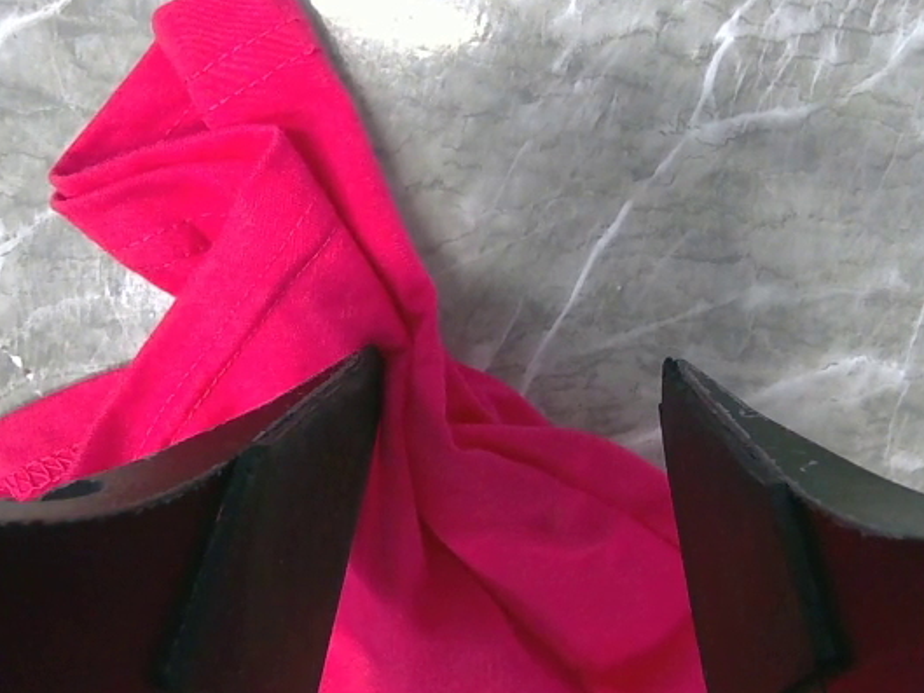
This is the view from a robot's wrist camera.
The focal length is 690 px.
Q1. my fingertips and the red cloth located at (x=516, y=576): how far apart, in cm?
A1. approx 5.5 cm

